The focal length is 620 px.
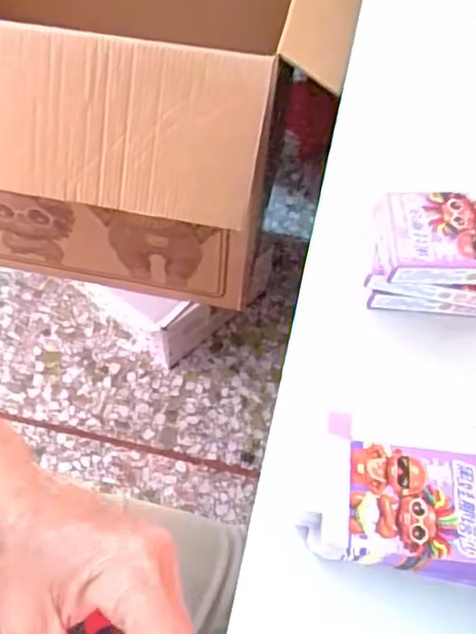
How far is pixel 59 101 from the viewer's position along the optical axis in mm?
686

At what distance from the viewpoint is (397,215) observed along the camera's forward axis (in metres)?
0.456

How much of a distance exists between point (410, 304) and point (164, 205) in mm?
330

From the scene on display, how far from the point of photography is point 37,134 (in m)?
0.697

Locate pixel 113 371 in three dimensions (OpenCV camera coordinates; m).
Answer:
(-0.234, 0.103, 1.139)

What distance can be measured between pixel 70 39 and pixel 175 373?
0.630m

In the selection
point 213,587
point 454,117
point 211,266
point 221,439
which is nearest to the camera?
point 213,587

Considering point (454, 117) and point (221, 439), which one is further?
point (221, 439)

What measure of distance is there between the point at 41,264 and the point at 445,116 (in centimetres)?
65.6

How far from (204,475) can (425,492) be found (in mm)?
722

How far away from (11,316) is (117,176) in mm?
589

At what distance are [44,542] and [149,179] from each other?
0.553 m

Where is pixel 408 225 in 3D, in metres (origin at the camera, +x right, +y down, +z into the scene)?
(0.114, -0.059, 0.448)

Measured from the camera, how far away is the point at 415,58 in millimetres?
685

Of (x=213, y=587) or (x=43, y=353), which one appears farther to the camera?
(x=43, y=353)

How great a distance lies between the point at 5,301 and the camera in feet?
3.923

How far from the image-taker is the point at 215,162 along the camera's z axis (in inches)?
27.50

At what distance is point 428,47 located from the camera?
2.242ft

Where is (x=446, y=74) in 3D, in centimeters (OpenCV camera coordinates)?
(20.0, -23.2, 67.1)

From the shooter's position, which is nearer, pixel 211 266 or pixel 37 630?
pixel 37 630

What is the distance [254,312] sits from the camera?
1235 mm

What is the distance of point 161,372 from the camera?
3.770ft

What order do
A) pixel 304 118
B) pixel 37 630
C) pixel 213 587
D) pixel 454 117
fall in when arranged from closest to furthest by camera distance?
pixel 37 630
pixel 213 587
pixel 454 117
pixel 304 118
